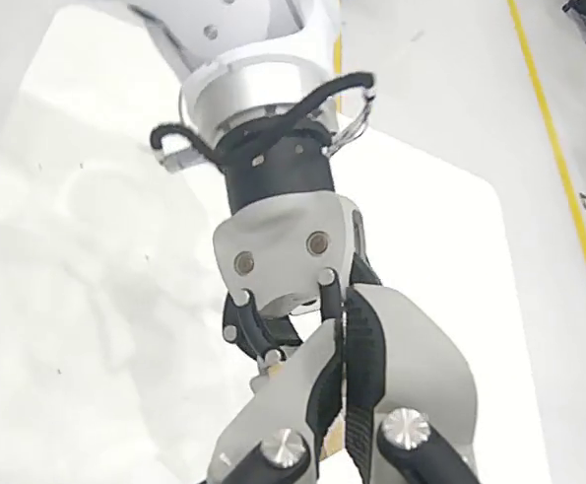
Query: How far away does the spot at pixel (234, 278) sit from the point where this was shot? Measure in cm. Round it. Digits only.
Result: 24
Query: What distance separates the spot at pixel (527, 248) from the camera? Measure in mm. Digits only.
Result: 2032
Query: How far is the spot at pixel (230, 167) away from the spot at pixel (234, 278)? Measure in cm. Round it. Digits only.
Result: 6
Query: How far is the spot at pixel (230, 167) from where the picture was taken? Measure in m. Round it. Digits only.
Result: 0.25
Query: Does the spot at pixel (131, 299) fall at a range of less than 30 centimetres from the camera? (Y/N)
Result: N
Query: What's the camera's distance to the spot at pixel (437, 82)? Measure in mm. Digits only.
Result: 2422
